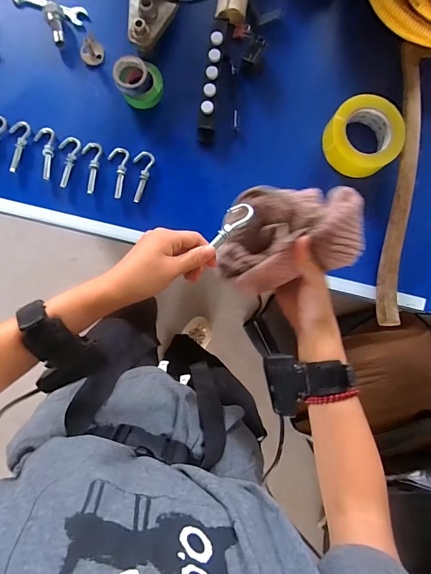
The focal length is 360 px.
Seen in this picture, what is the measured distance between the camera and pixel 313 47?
2.168 ft

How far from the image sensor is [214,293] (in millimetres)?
1394

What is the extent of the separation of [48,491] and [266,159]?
21.96 inches

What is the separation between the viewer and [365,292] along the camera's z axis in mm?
629

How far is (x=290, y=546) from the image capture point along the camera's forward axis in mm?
272

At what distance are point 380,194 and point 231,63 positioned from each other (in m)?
0.334

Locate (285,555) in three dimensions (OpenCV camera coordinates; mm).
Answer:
(52, 202, 269)

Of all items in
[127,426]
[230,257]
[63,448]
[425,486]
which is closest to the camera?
[63,448]

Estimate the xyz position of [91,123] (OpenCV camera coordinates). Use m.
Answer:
(-0.206, -0.271, 0.594)

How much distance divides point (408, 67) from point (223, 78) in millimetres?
302

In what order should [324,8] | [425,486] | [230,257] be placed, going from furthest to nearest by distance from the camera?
1. [425,486]
2. [324,8]
3. [230,257]

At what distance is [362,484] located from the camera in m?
0.350

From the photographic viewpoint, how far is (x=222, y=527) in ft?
0.757

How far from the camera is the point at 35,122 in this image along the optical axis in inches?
23.22

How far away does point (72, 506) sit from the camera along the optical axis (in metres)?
0.205

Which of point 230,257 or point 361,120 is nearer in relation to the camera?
point 230,257

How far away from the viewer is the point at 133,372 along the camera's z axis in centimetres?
44.9

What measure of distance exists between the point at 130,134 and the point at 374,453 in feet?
1.885

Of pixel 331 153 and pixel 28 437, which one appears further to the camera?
pixel 331 153

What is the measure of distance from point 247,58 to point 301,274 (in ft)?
1.314

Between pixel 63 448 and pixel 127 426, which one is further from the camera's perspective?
pixel 127 426

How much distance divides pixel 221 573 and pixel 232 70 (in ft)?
2.168

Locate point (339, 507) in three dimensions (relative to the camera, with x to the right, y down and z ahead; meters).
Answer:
(0.123, 0.220, 0.355)
